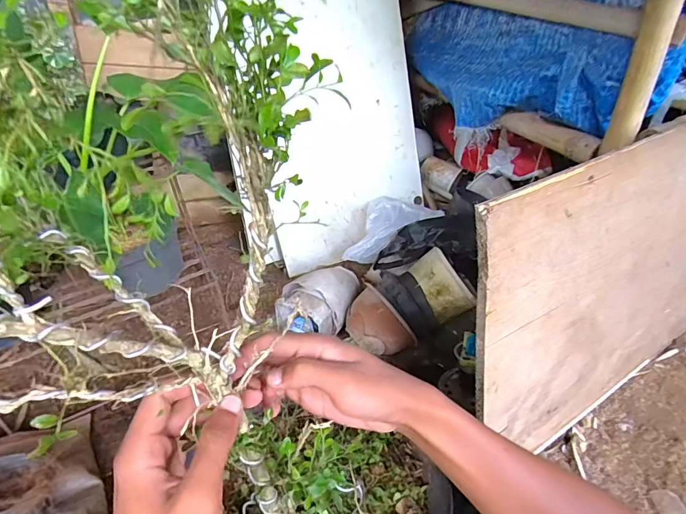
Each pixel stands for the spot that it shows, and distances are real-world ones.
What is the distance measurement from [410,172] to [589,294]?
2.847ft

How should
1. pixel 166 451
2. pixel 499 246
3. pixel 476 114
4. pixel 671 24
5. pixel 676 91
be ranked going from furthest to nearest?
pixel 476 114 > pixel 676 91 > pixel 671 24 > pixel 499 246 > pixel 166 451

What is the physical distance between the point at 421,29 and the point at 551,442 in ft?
4.511

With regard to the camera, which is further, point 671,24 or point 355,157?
point 355,157

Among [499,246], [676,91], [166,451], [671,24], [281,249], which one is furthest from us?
[281,249]

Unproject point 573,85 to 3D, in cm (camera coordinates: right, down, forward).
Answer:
(50.6, -37.7, 87.7)

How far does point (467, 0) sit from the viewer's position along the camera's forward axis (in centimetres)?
123.0

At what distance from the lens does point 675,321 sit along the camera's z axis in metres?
1.016

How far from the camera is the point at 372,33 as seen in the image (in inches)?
50.45

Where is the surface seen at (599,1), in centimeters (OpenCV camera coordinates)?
(54.0, -53.8, 83.9)

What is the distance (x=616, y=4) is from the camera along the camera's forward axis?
0.791 m

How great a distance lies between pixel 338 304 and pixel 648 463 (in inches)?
30.98

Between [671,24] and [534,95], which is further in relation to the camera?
[534,95]

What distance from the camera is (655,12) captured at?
2.247ft

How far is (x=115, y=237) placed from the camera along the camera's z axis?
2.889 ft

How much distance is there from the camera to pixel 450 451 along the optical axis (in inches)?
12.13

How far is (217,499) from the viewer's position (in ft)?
0.783

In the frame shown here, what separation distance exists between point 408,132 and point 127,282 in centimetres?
100.9

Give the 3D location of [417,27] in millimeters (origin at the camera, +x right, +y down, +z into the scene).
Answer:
(275, -838, 1491)

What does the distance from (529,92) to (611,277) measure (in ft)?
1.625

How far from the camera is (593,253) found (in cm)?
69.8

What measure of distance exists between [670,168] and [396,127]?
2.845 feet
